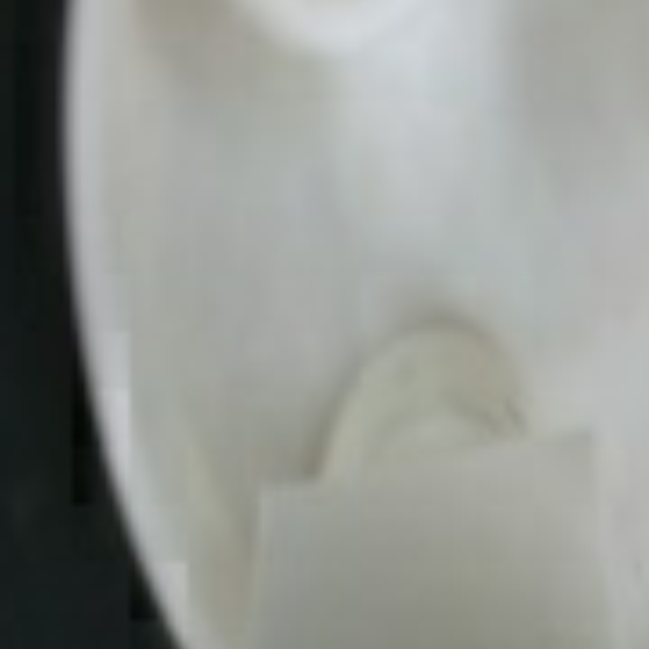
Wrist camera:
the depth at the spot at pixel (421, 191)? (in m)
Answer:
0.15 metres
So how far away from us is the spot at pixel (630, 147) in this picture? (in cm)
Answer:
14 centimetres
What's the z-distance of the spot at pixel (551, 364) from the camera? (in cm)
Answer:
15 centimetres
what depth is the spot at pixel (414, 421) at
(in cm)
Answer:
15 centimetres
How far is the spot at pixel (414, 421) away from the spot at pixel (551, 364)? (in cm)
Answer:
2 centimetres
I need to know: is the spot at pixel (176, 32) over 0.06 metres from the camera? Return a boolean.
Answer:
true
